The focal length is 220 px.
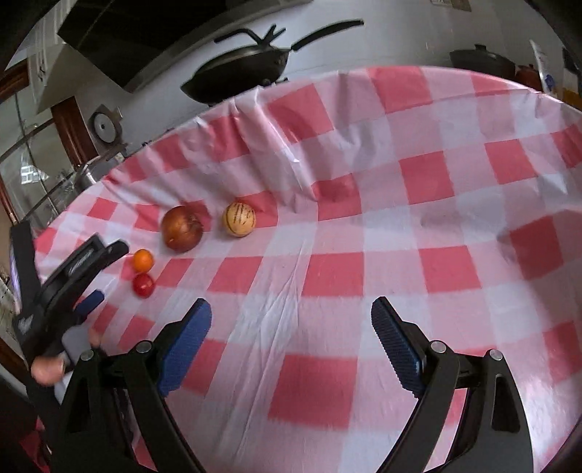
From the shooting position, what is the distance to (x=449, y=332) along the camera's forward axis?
0.420 feet

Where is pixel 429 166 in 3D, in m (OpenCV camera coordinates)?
(0.154, -0.084, 0.206)

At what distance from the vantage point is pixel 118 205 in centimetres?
34.5

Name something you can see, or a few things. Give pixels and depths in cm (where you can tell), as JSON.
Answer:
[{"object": "black wok", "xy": [243, 69], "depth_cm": 39.2}, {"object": "tablecloth", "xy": [436, 189], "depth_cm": 20.6}, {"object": "red fruit", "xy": [143, 284], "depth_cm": 25.1}, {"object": "dark pot", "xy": [483, 59]}]

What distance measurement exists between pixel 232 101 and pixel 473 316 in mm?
317

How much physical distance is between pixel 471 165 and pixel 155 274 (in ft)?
1.475

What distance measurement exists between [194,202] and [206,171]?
6.8 centimetres

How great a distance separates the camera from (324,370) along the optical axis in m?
0.142

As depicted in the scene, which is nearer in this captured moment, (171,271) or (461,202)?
(461,202)

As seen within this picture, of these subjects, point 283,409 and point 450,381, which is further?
point 283,409

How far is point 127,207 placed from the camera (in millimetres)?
349

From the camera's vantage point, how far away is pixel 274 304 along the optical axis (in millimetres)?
203

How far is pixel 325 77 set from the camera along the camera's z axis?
0.180 meters

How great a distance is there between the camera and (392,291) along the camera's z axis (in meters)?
0.175

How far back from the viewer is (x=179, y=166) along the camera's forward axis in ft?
0.957

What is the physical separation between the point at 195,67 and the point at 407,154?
36.45 inches

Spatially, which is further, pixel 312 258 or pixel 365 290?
pixel 312 258

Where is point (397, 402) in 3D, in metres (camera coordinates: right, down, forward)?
(0.069, 0.105, 0.106)
